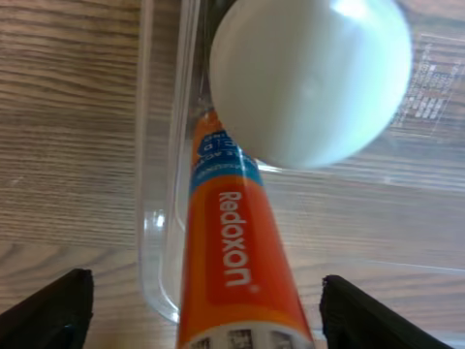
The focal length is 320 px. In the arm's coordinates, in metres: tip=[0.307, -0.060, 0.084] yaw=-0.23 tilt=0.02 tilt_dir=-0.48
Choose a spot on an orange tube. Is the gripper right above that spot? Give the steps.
Orange tube: pixel (241, 309)
Where the gripper would land: (200, 161)
Offset right in the picture ≈ 0.007 m
Offset up in the picture ≈ 0.027 m, after correcting for the viewing angle (in raw pixels, the point is below the landing spot)
Picture right, in the arm's axes = (cos(yaw), sin(yaw)) = (cos(-0.23), sin(-0.23)) = (0.974, -0.228)
Picture up, in the arm's axes = (-sin(yaw), cos(yaw)) = (0.228, 0.974)
Move = offset right × picture right + offset up × picture up = 0.007 × (0.974, -0.228) + 0.027 × (0.228, 0.974) = (0.013, 0.025) m
Target = tip + move = (0.307, -0.060) + (0.013, 0.025) = (0.320, -0.035) m
Length of the move = √(0.013² + 0.025²) = 0.028 m
Lined up (within 0.02 m)? 0.028 ≥ 0.02, so no
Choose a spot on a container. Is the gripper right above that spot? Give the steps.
Container: pixel (394, 218)
Where the gripper would land: (200, 161)
Offset right in the picture ≈ 0.123 m
Offset up in the picture ≈ -0.039 m
Picture right, in the arm's axes = (cos(yaw), sin(yaw)) = (cos(-0.23), sin(-0.23)) = (0.974, -0.228)
Picture up, in the arm's axes = (-sin(yaw), cos(yaw)) = (0.228, 0.974)
Move = offset right × picture right + offset up × picture up = 0.123 × (0.974, -0.228) + (-0.039) × (0.228, 0.974) = (0.111, -0.066) m
Target = tip + move = (0.307, -0.060) + (0.111, -0.066) = (0.418, -0.126) m
Length of the move = √(0.111² + (-0.066)²) = 0.129 m
Lined up (within 0.02 m)? 0.129 ≥ 0.02, so no
